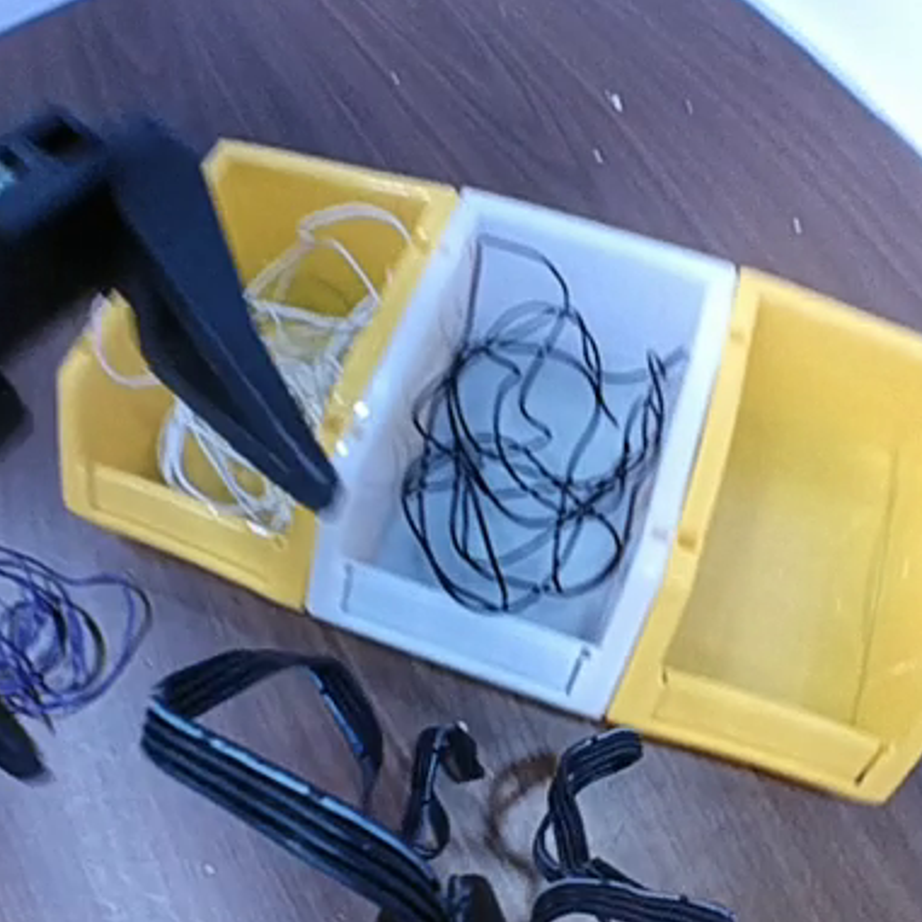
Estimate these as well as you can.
Grasp planning: width of the white plastic bin @ [644, 294]? (in centimetres) Use a full sentence. The breadth of the white plastic bin @ [644, 294] is about 11.8 cm.
Estimate the camera's range to the white plastic bin @ [644, 294]. (in centimetres) Use a full sentence. The distance from the camera to the white plastic bin @ [644, 294] is 33.3 cm.
What's the range from the camera to the yellow plastic bin @ [807, 649]? (in centimetres) Use a full sentence. In this image, the depth of the yellow plastic bin @ [807, 649] is roughly 32.2 cm.
